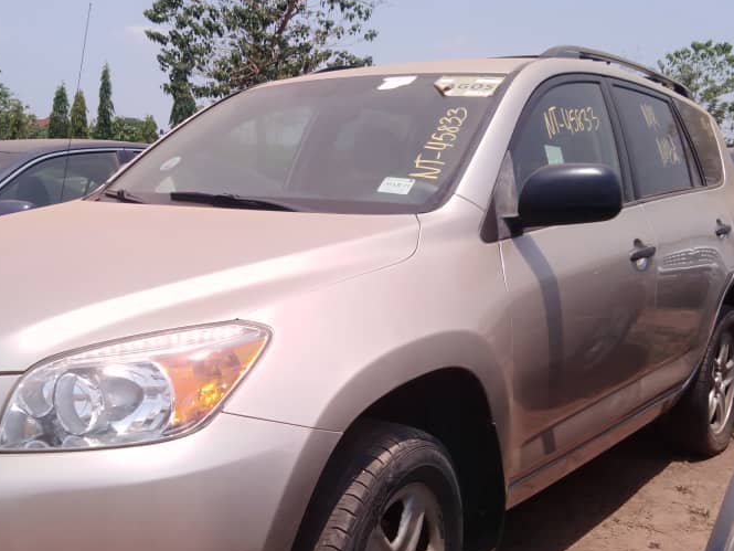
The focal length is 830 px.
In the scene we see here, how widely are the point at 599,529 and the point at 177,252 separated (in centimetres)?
219

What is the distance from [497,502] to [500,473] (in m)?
0.10

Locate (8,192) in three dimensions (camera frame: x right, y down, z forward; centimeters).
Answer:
(-194, -45, 435)

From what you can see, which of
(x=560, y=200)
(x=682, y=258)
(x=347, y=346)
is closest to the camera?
(x=347, y=346)

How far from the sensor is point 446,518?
2.17 m

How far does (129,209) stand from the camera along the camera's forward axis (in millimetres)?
2646

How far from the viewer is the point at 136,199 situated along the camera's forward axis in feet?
9.30

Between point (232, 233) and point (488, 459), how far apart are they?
0.95m

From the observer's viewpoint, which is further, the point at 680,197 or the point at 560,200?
the point at 680,197

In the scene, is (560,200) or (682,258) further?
(682,258)

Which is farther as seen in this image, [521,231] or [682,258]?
[682,258]

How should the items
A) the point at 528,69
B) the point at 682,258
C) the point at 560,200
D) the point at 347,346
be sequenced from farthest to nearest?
1. the point at 682,258
2. the point at 528,69
3. the point at 560,200
4. the point at 347,346

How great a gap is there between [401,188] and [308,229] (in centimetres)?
38

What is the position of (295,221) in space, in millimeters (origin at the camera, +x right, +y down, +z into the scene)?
(-198, -148, 2279)

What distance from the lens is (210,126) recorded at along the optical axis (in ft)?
10.5

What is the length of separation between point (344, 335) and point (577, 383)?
1.14 m

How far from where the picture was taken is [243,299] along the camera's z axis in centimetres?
177

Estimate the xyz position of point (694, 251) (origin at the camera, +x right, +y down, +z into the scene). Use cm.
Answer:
(133, -9, 353)

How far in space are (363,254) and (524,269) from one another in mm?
610

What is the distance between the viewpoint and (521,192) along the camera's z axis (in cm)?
239

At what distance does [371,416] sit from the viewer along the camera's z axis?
2016 mm

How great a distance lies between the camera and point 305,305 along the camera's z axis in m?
1.81

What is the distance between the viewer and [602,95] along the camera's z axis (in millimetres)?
3287
